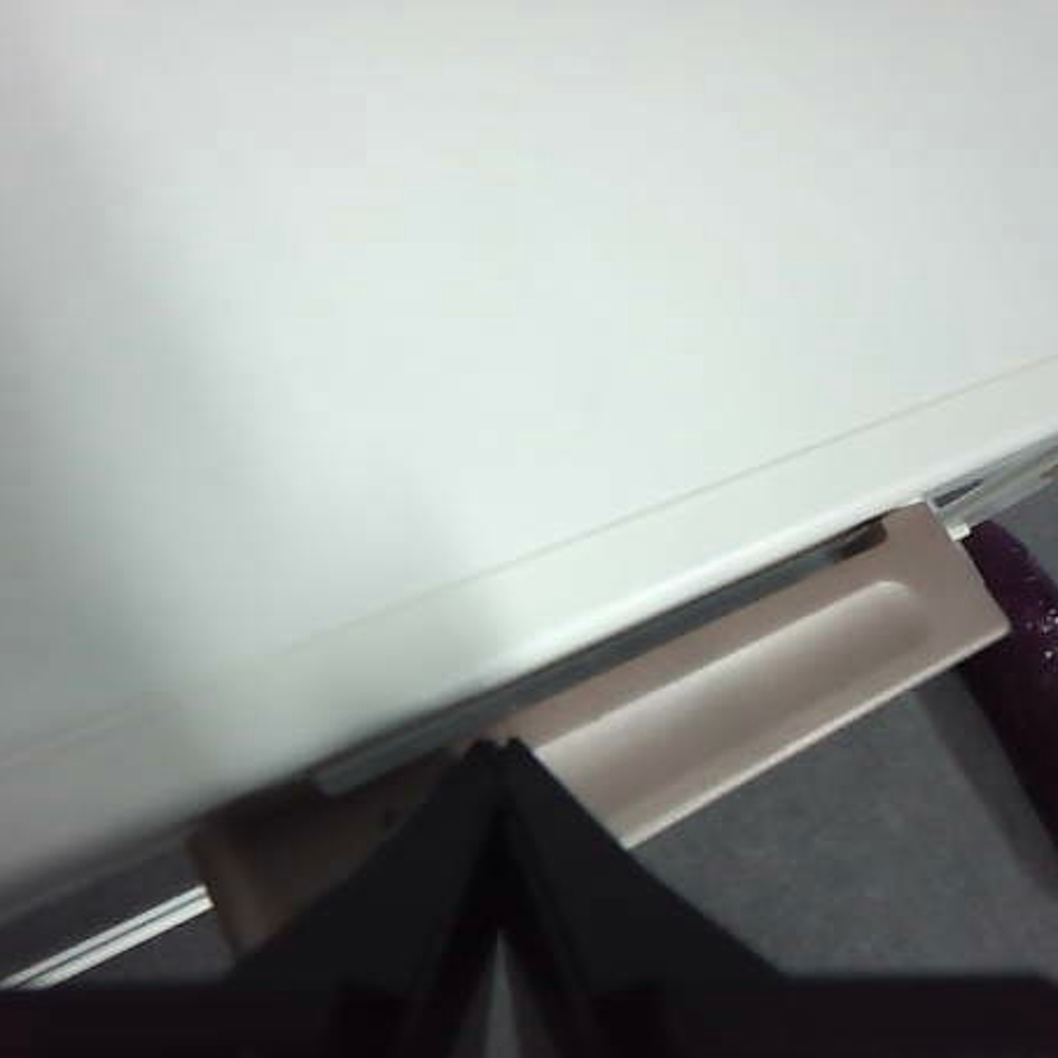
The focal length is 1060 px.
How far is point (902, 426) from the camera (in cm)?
17.3
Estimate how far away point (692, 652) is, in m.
0.153
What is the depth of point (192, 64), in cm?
15.4
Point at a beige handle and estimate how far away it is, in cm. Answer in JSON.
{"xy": [683, 722], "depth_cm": 14.8}
